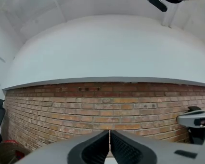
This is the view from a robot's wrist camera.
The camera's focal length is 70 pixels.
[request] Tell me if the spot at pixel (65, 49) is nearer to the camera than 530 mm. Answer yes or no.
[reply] no
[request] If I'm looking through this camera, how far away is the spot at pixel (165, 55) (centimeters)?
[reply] approximately 64.9 cm
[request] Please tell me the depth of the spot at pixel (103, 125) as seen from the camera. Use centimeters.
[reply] approximately 55.3 cm
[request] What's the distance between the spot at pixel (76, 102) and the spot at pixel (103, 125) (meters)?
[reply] approximately 0.338 m
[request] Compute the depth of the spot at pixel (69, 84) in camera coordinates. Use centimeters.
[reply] approximately 79.3 cm
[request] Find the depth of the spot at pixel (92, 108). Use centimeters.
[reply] approximately 63.7 cm
